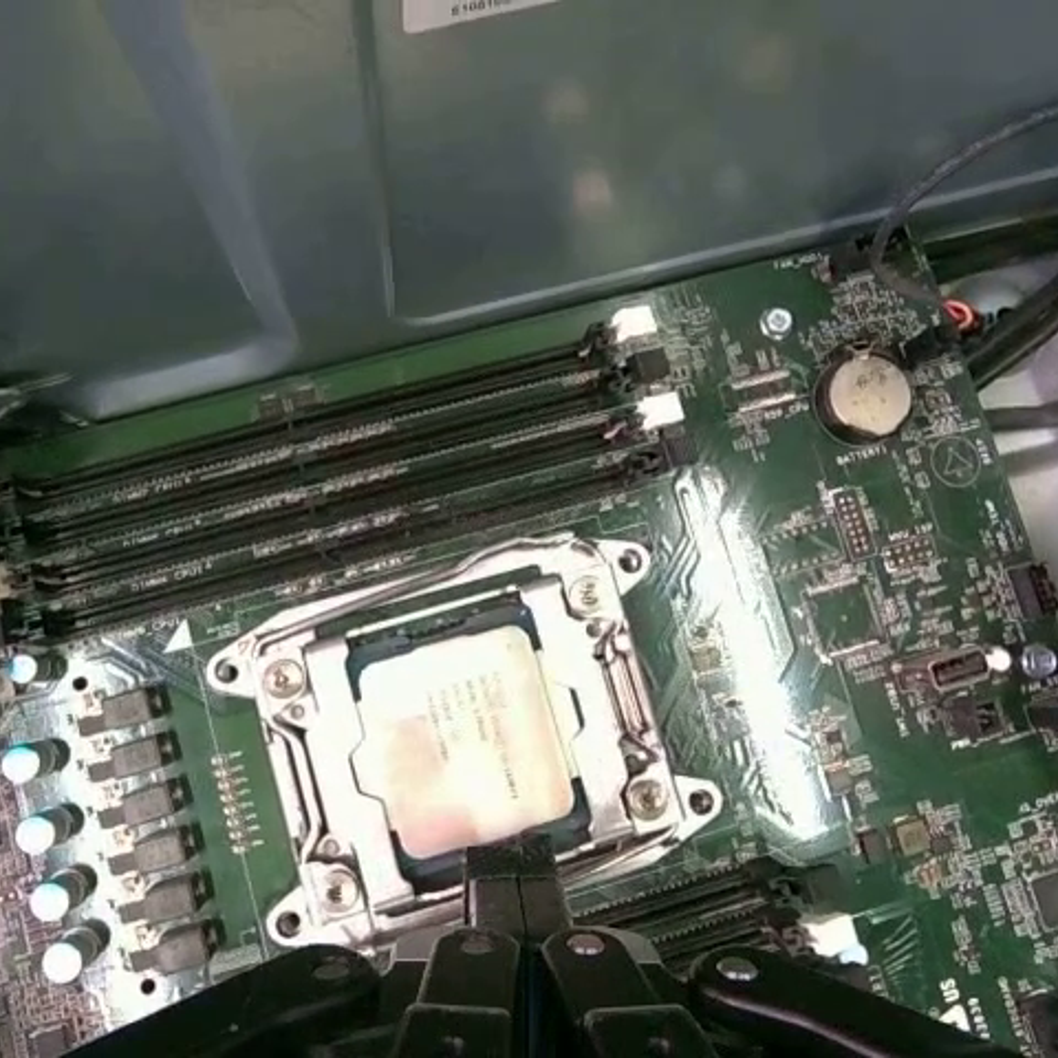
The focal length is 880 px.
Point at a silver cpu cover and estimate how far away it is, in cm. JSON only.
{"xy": [455, 706], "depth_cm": 18.8}
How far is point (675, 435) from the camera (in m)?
0.194
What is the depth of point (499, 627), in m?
0.193
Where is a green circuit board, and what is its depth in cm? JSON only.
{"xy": [823, 563], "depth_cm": 20.5}
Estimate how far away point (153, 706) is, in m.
0.189
